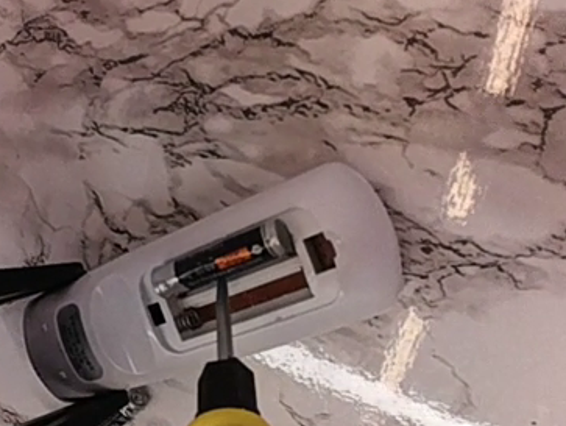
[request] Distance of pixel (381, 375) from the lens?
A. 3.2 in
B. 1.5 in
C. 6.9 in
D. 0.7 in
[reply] C. 6.9 in
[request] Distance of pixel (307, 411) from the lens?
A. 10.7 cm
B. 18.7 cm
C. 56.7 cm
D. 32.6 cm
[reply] B. 18.7 cm
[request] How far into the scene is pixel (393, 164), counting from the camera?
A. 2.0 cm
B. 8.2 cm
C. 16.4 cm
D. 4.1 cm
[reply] C. 16.4 cm
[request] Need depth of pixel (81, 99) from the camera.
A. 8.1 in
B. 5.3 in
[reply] A. 8.1 in
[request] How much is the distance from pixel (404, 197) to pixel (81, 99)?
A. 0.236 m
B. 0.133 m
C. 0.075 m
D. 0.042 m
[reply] B. 0.133 m
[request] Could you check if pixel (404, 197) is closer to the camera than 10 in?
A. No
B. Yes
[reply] B. Yes
